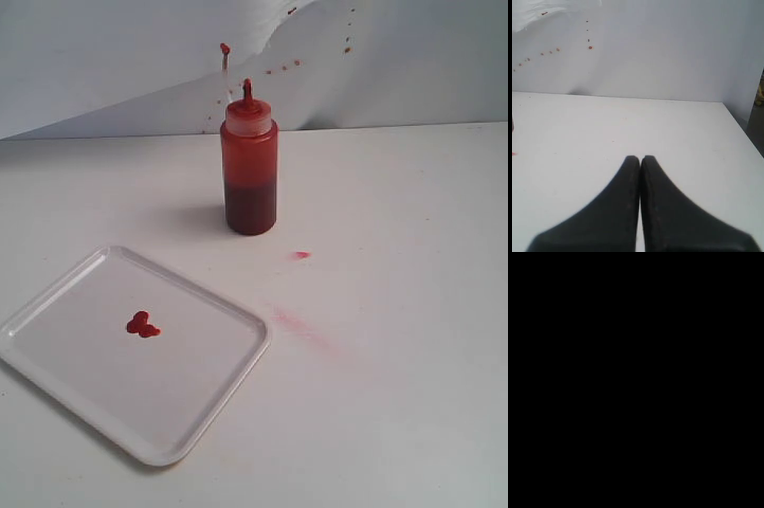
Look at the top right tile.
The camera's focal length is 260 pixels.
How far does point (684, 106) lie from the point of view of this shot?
It's 70.9 cm away.

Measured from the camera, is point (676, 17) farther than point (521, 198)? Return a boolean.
true

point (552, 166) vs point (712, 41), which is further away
My answer is point (712, 41).

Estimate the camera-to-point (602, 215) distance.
Close to 6.9 cm.

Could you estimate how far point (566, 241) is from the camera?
The depth is 5.3 cm.

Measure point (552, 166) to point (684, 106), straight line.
The distance is about 39.6 cm.

